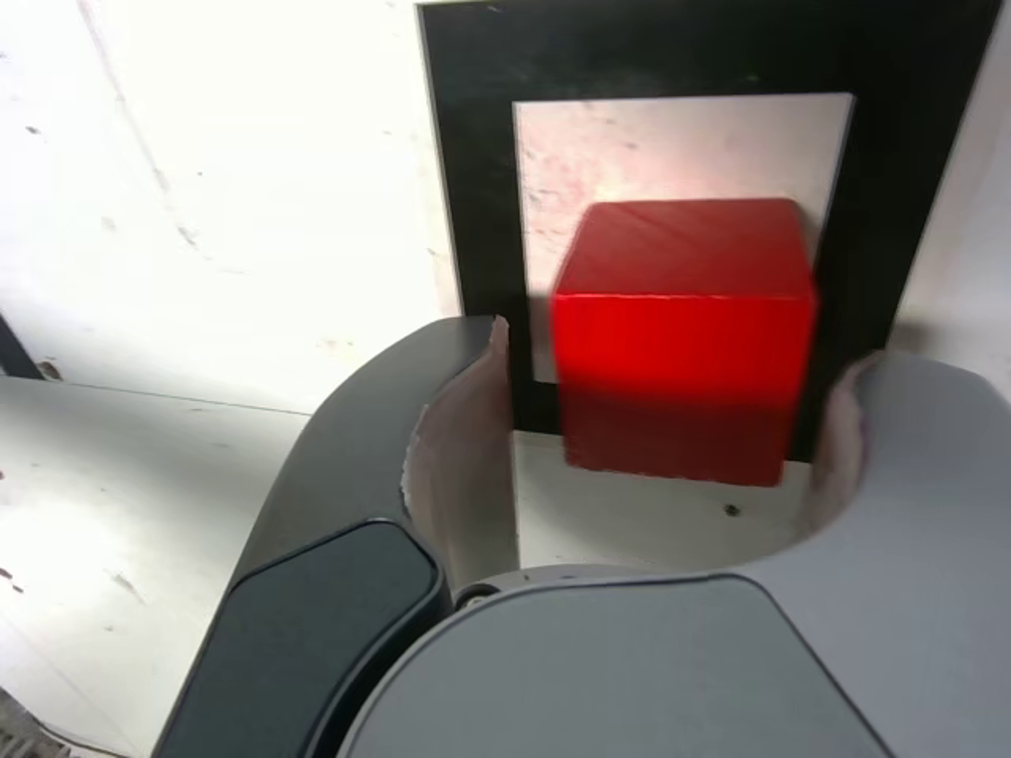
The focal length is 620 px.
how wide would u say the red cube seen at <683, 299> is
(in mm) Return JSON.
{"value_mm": 40}
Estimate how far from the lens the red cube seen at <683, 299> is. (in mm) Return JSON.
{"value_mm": 97}
